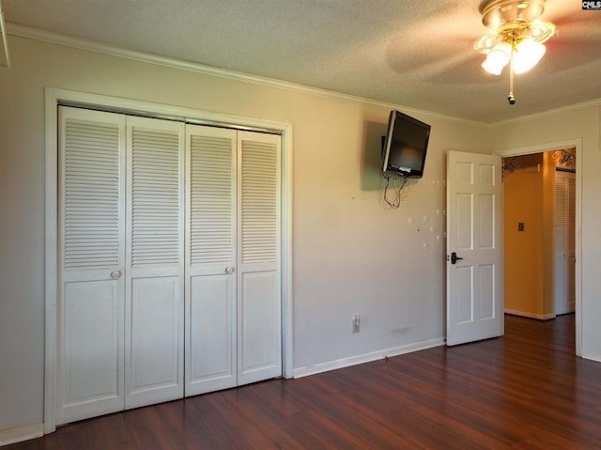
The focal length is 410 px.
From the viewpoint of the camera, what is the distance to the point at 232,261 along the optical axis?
10.2 ft

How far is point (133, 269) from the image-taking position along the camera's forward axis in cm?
275

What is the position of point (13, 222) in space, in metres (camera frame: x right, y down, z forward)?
(-1.65, -0.02, 2.37)

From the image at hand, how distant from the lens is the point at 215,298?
305cm

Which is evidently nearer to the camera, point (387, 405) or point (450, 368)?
point (387, 405)

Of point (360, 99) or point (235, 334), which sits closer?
point (235, 334)

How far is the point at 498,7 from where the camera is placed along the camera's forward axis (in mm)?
2053

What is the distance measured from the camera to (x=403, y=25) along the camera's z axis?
2303 mm

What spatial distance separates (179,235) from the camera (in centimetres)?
291

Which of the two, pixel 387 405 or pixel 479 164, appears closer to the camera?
pixel 387 405

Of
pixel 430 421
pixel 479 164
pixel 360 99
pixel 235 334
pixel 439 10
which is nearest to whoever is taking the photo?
pixel 439 10

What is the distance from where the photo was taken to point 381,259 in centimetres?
385

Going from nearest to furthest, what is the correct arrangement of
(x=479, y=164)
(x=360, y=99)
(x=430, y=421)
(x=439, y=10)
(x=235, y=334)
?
(x=439, y=10)
(x=430, y=421)
(x=235, y=334)
(x=360, y=99)
(x=479, y=164)

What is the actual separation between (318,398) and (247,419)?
57 cm

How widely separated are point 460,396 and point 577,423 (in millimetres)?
698

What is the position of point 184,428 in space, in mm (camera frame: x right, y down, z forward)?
(-704, 1238, 2506)

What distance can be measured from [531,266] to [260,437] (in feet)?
14.8

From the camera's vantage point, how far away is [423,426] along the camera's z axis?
2529mm

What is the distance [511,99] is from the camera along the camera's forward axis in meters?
2.40

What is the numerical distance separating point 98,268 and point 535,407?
3.04m

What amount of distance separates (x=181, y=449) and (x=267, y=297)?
126cm

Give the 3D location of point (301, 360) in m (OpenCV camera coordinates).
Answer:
(0.01, 1.11, 3.39)

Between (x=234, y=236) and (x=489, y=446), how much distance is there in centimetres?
210
